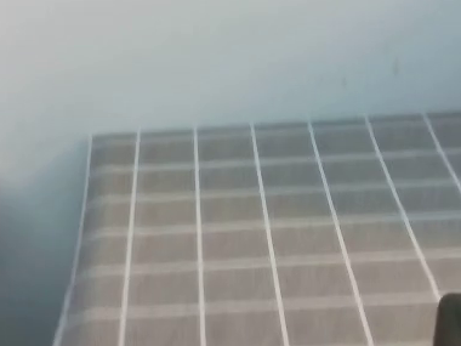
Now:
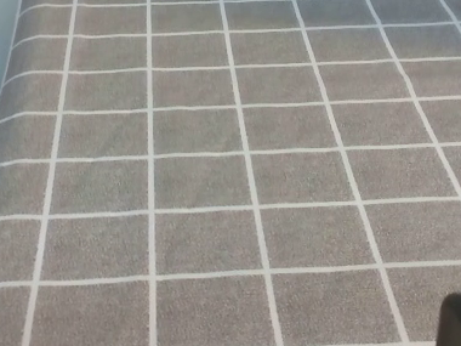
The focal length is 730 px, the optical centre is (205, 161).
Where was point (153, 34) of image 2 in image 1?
[203, 230]
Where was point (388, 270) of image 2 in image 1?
out of view
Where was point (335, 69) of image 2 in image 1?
[365, 266]
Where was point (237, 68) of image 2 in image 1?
[278, 265]
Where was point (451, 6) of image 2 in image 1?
out of view
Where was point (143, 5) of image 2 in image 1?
[193, 198]
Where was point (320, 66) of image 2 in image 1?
[352, 263]
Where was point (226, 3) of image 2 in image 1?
[266, 194]
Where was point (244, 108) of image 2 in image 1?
[285, 308]
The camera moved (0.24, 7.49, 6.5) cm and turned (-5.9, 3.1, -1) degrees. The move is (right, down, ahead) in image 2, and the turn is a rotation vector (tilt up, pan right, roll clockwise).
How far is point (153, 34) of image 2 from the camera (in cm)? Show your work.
Same point in image 1: (203, 230)
Lens distortion: small
Without the rotation = (203, 230) rotated by (5.9, -3.1, 1) degrees = (163, 154)
Disparity in y = 154 − 34 = 120 px
Pixels from centre = 154 − 161 = -7 px
Depth = (focal length × move down − pixels from centre × move ahead) / disparity = (730 × 7.49 − (-7) × 6.5) / 120 = (5467.7 − (-45.5)) / 120 = 5513.2 / 120 = 45.9 cm
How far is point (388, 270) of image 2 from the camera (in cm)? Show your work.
Same point in image 1: out of view, so can't triangulate
Depth ≈ 31.7 cm
